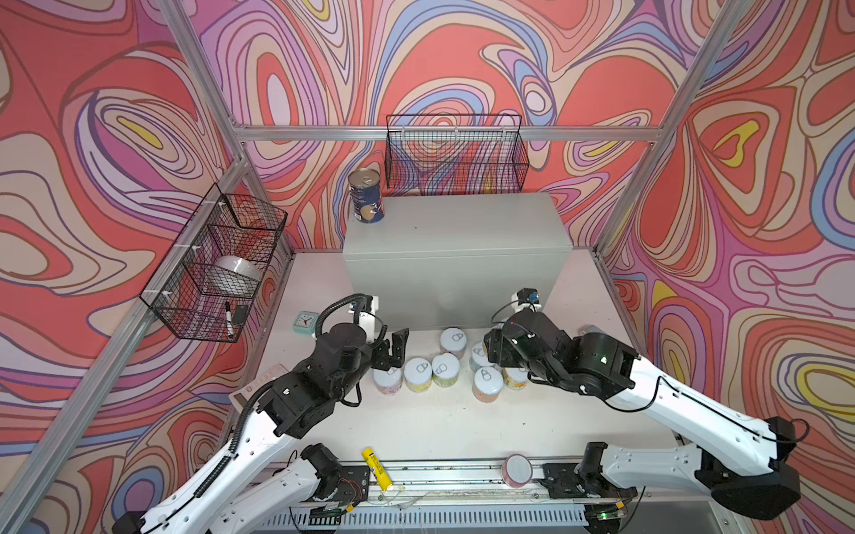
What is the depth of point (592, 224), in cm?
121.9
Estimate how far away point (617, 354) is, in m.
0.453
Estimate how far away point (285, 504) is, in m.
0.581
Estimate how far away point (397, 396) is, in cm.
88.3
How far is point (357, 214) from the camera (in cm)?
79.2
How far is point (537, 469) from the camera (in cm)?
78.2
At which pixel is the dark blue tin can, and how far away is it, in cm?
(364, 183), 73.4 cm
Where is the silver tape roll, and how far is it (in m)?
(236, 274), 0.713 m
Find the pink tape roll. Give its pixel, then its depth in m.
(517, 469), 0.728 m
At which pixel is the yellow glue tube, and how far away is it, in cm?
(384, 481), 73.9 cm
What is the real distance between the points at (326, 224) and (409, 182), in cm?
35.0
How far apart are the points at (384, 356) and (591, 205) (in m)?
0.937
